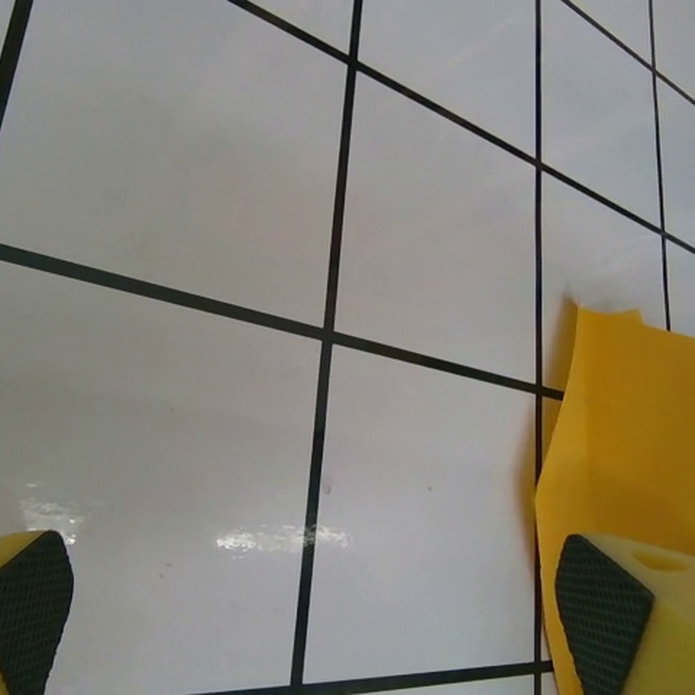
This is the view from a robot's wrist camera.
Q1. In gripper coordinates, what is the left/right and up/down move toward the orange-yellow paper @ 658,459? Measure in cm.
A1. right by 12.9 and down by 5.8

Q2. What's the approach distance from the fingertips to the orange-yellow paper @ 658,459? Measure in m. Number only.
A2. 0.104

